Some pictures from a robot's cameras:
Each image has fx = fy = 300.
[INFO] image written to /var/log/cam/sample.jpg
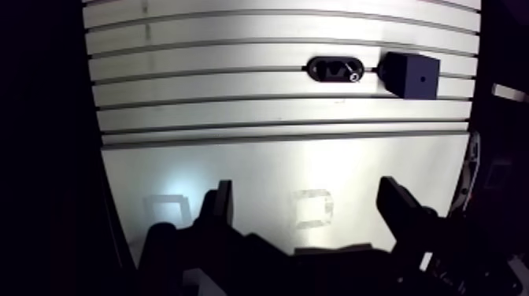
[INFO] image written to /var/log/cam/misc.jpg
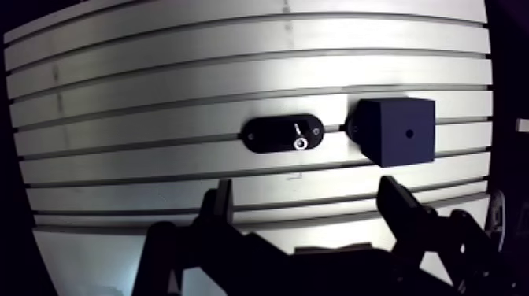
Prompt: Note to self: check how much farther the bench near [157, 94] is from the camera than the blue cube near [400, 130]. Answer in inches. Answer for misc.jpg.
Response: 2.7

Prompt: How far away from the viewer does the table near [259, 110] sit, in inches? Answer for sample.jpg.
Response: 21.1

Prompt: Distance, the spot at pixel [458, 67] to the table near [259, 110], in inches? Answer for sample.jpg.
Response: 17.1

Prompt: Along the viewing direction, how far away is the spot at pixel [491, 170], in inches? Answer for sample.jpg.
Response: 70.7

